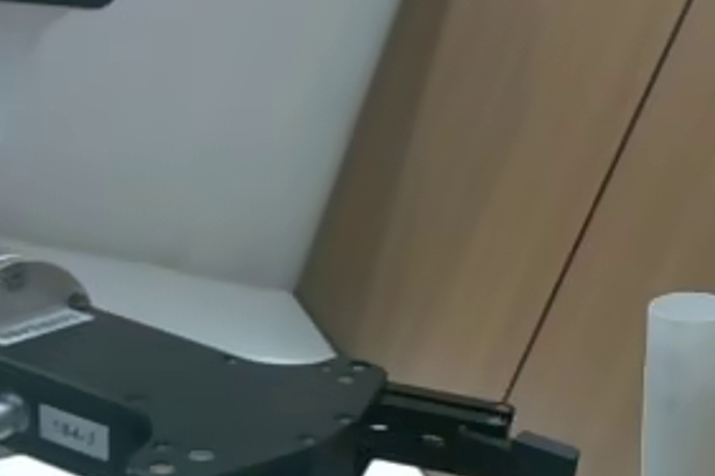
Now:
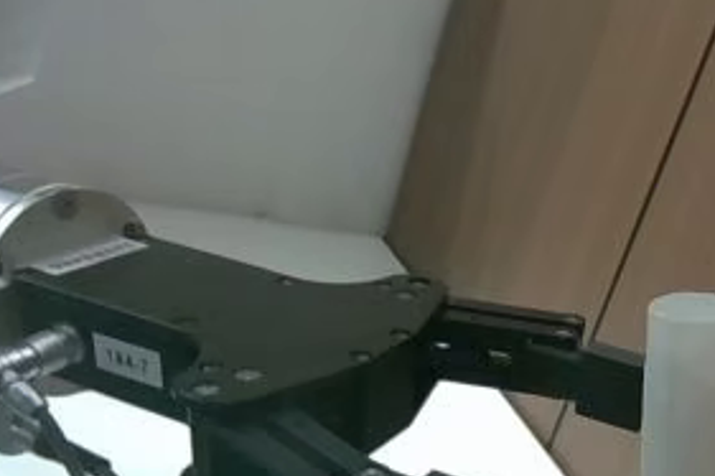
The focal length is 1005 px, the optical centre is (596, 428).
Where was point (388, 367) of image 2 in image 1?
[331, 450]
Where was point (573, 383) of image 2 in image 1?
[501, 467]
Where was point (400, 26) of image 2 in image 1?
[324, 93]
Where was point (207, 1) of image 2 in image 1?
[131, 57]
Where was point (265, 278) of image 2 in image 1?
[210, 355]
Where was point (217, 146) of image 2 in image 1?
[131, 198]
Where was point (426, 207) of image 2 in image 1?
[341, 269]
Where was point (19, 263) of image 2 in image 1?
out of view
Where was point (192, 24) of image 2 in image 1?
[114, 78]
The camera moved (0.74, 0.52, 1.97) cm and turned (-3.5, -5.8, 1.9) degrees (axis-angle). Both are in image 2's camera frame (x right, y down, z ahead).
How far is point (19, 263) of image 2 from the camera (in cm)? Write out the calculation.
In image 1: out of view, so can't triangulate
Depth ≈ 24.2 cm
